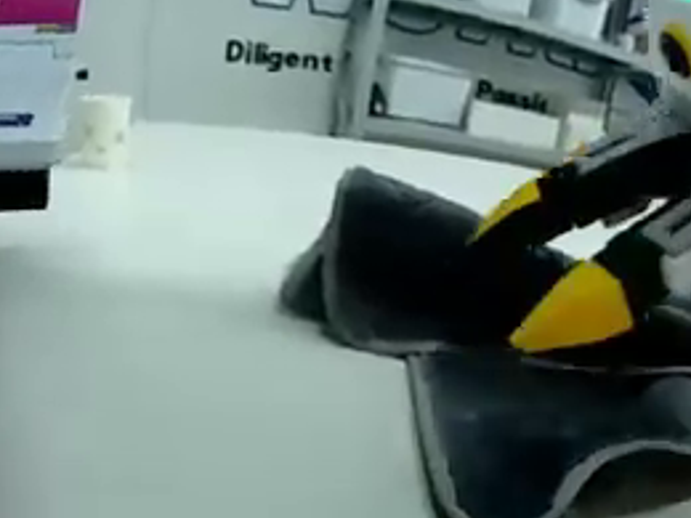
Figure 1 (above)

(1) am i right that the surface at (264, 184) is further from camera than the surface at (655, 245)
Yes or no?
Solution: Yes
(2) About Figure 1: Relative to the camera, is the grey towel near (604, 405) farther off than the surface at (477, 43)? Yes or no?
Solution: No
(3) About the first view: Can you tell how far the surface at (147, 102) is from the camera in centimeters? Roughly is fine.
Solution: 255 cm
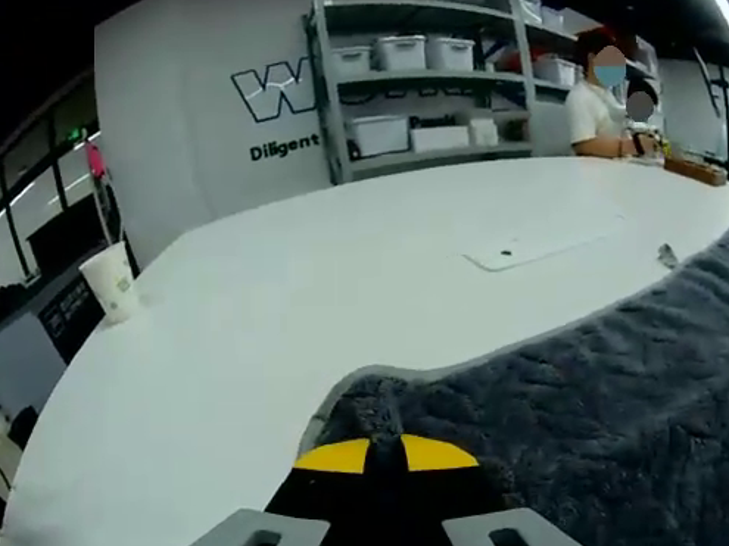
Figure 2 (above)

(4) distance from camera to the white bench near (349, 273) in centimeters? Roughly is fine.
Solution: 28 cm
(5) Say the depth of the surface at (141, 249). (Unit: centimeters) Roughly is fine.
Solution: 193 cm
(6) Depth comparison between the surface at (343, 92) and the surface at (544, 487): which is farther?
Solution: The surface at (343, 92)
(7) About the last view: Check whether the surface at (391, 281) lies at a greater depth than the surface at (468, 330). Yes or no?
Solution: Yes
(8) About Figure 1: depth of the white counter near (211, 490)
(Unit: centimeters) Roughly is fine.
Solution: 18 cm
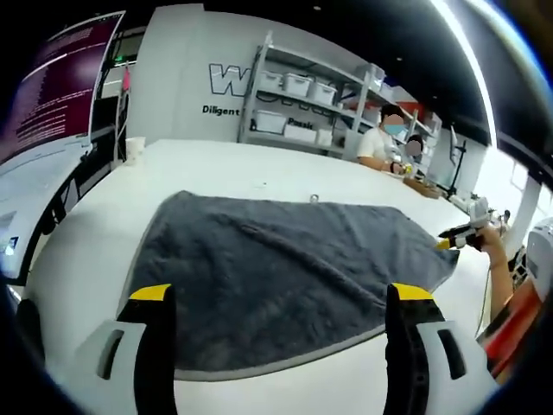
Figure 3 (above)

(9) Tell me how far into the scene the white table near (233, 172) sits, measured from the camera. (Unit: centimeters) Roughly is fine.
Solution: 54 cm
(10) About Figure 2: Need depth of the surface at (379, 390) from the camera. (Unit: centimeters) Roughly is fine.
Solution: 13 cm
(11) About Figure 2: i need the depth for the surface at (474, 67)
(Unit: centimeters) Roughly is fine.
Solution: 229 cm
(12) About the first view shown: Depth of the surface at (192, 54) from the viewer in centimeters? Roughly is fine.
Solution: 255 cm
